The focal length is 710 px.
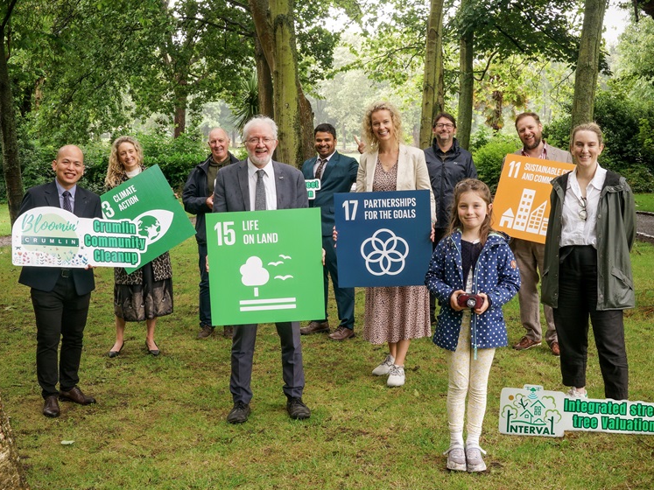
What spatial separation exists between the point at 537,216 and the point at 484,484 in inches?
131

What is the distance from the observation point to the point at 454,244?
176 inches

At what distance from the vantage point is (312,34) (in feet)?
74.4

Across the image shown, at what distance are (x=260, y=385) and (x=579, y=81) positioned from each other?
19.4ft

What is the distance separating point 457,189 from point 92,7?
1572 cm

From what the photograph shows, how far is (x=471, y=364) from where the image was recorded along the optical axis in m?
4.52

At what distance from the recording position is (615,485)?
4277 millimetres

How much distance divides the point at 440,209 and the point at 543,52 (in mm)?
14696

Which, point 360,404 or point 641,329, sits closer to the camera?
point 360,404

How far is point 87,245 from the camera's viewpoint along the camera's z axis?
18.3 ft

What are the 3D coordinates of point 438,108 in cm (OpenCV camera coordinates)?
(210, -258, 1337)

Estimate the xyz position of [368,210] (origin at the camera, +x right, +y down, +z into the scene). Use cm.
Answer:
(34, -29, 585)

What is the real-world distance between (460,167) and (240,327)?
131 inches

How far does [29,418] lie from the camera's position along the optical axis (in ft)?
18.5

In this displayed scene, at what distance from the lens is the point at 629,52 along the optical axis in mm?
45975

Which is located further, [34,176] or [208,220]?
[34,176]

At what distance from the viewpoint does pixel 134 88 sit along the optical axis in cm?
2002

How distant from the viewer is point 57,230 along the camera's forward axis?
18.0 feet

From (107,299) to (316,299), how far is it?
6304 millimetres

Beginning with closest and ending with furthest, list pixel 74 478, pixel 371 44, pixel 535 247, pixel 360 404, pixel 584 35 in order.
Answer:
pixel 74 478 → pixel 360 404 → pixel 535 247 → pixel 584 35 → pixel 371 44

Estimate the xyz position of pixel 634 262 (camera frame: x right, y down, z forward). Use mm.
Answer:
(5234, 306, 12007)

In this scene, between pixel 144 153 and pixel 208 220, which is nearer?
pixel 208 220

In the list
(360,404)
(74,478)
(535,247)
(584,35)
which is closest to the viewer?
(74,478)
